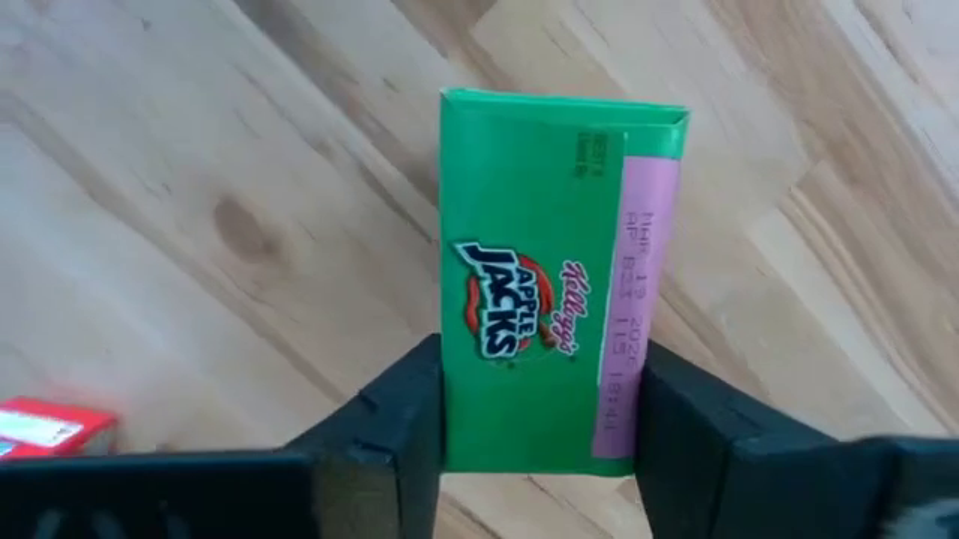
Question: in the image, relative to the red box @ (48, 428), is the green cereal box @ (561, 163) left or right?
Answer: Right

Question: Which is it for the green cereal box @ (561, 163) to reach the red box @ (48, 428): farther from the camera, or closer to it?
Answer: Farther

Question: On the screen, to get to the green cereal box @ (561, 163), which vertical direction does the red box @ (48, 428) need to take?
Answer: Up

